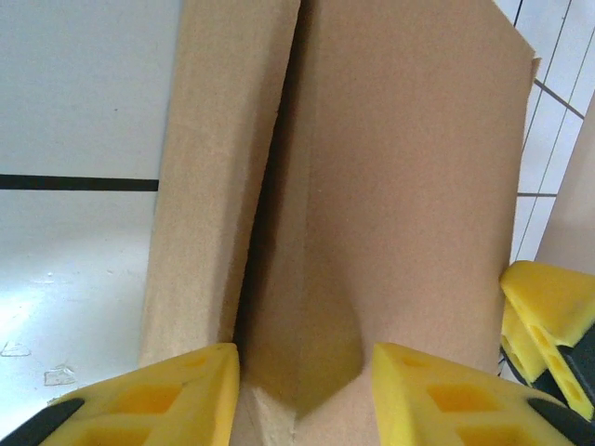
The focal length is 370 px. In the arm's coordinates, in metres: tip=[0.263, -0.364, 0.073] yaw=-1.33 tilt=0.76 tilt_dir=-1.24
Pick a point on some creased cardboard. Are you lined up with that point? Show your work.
Creased cardboard: at (234, 44)
Spot straight below the gripper: (301, 358)
Gap right in the image ≈ 0.006 m, after correcting for the viewing angle (in raw pixels, the point is left of the landing spot)
Gap up in the image ≈ 0.075 m
Image right, in the arm's axes = (cos(yaw), sin(yaw)) = (cos(-1.33), sin(-1.33)) = (0.238, -0.971)
Image up, in the arm's axes = (-sin(yaw), cos(yaw)) = (0.971, 0.238)
Move = gap right * image right + gap up * image up = 0.006 * (0.238, -0.971) + 0.075 * (0.971, 0.238) = (0.074, 0.012) m
Target = tip + move = (0.263, -0.364) + (0.074, 0.012) = (0.337, -0.352) m
Length of the move = sqrt(0.074^2 + 0.012^2) = 0.075 m
Lined up (within 0.02 m)? 0.075 >= 0.02, so no
